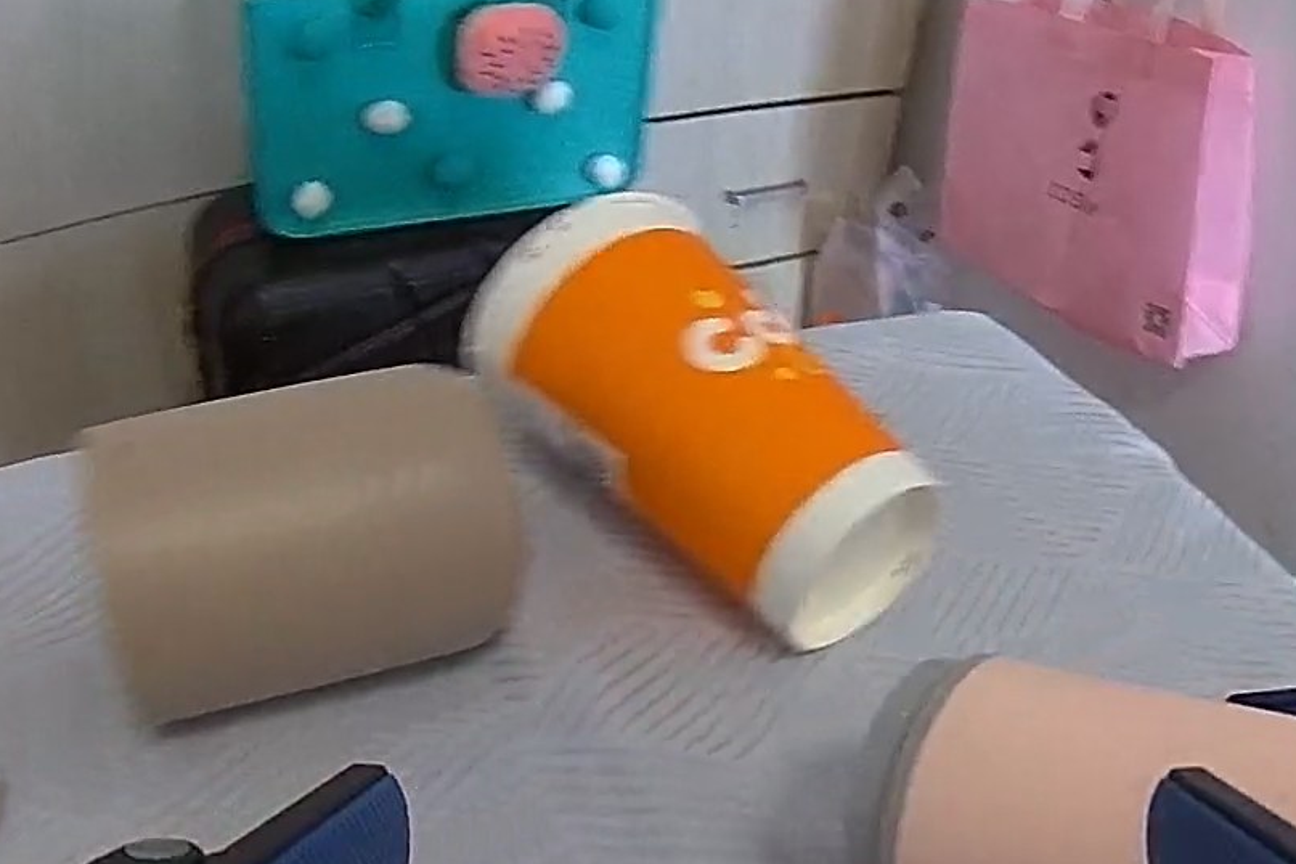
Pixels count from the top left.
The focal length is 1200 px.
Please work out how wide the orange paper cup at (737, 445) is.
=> 69 millimeters.
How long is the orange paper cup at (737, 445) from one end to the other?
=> 153 millimeters.
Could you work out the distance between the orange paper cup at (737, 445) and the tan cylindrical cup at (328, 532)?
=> 109 millimeters.
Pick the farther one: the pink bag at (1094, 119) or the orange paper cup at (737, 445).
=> The pink bag.
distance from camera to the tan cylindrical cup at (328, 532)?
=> 264 millimeters.
